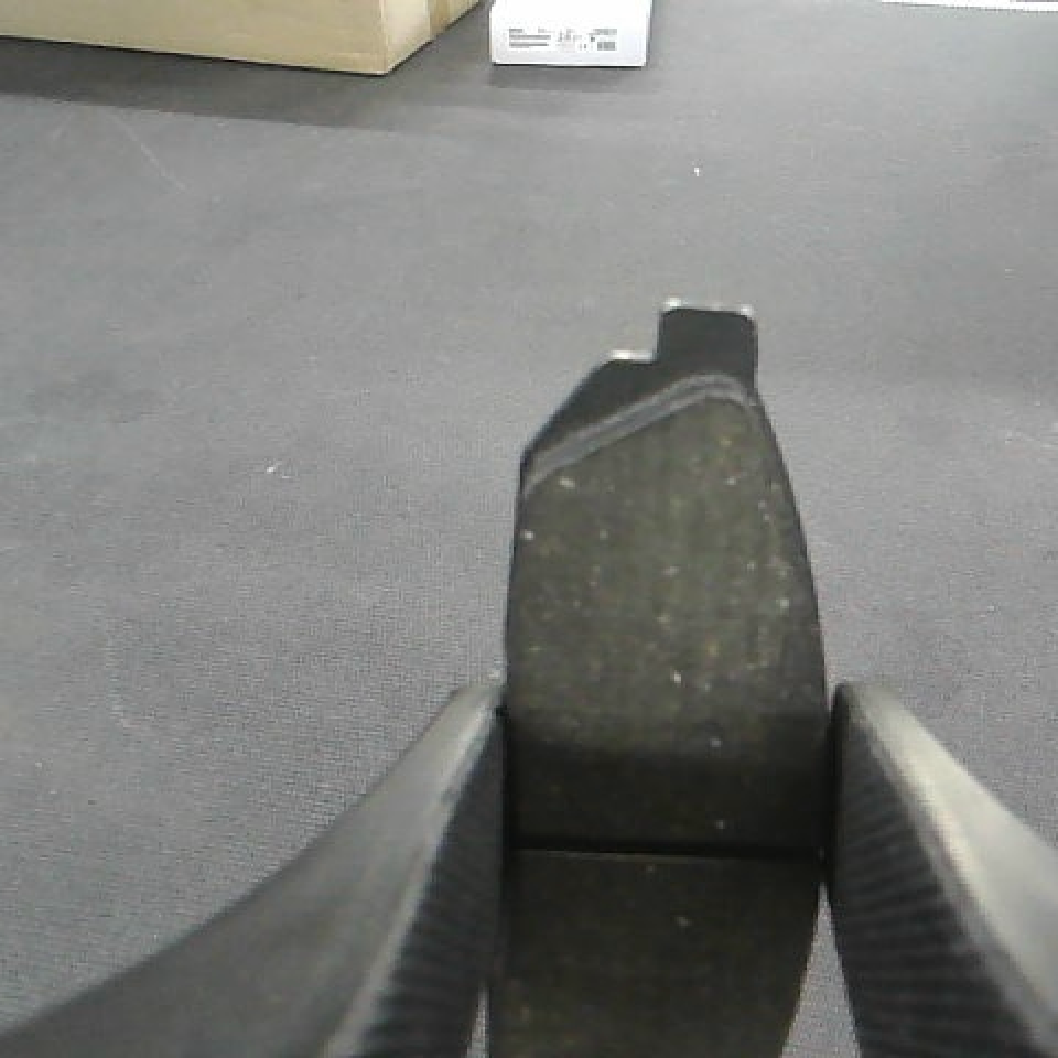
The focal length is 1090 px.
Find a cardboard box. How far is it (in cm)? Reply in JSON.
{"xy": [530, 31], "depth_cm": 94.5}
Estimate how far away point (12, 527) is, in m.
0.50
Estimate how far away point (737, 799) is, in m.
0.12
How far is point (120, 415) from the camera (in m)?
0.56
